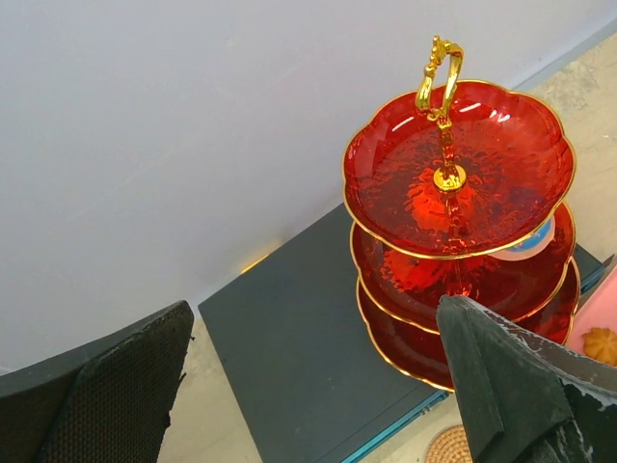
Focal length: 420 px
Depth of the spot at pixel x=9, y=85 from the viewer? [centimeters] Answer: 39.0 centimeters
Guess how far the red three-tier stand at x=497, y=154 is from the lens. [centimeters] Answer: 28.7 centimeters
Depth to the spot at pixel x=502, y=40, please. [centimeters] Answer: 60.0 centimeters
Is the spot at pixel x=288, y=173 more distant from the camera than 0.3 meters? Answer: Yes
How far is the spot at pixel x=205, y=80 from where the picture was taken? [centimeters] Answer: 45.9 centimeters
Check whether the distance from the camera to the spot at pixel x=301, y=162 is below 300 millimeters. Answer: No
